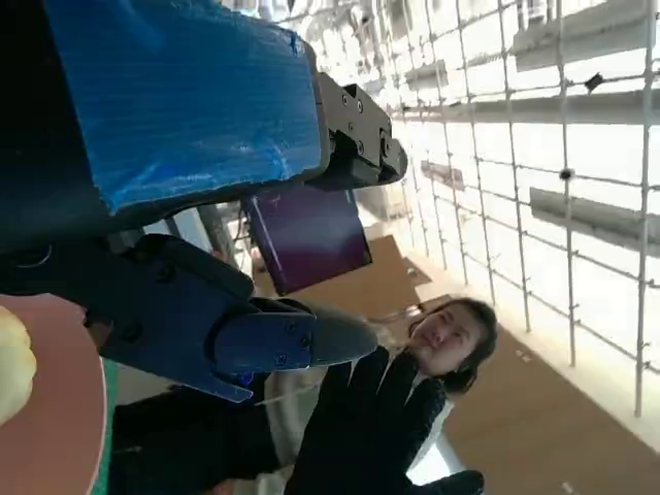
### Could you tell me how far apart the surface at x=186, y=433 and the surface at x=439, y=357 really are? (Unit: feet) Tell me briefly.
2.0 feet

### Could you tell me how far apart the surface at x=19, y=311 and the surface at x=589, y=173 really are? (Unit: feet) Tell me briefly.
10.4 feet

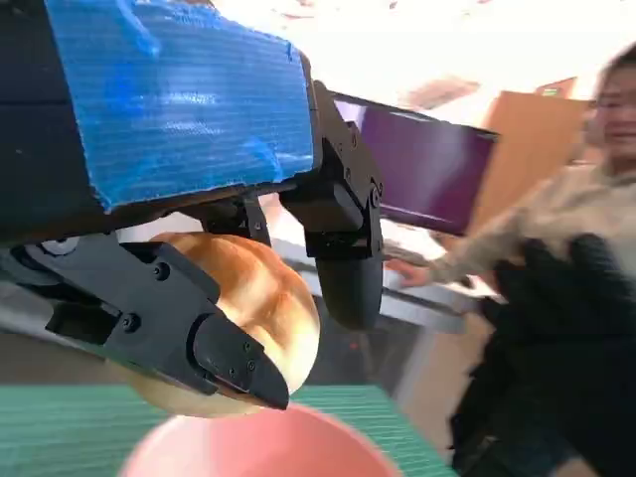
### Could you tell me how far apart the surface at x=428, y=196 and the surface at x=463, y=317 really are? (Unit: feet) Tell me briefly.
1.3 feet

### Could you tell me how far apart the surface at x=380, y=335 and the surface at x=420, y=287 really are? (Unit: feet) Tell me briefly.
1.4 feet

